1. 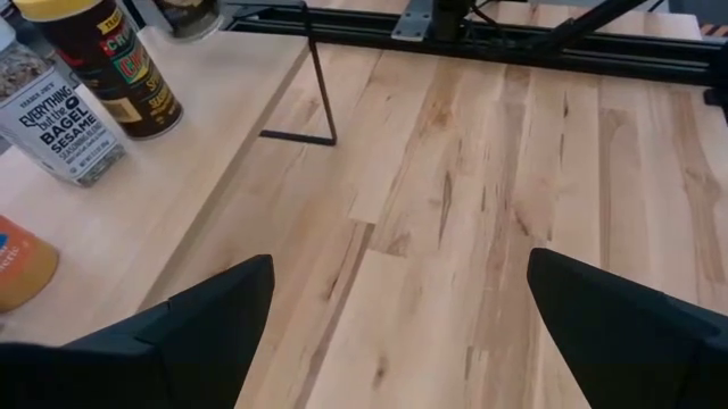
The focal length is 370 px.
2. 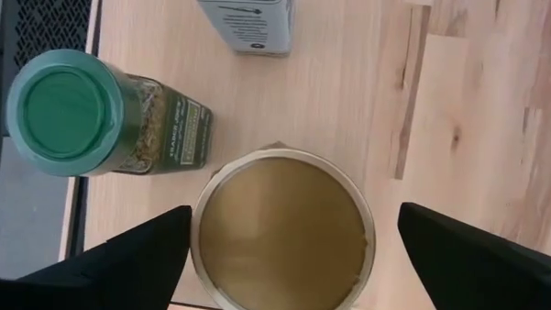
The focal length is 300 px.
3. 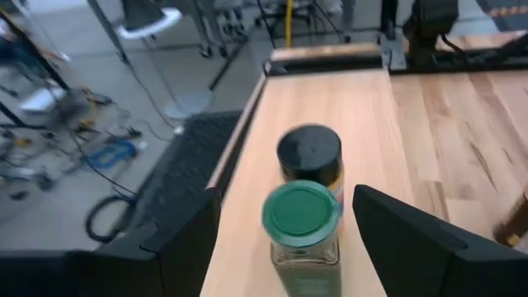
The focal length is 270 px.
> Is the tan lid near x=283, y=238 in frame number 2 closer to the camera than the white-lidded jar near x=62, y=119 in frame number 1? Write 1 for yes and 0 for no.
1
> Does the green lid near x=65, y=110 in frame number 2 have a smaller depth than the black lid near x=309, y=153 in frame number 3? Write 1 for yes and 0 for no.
1
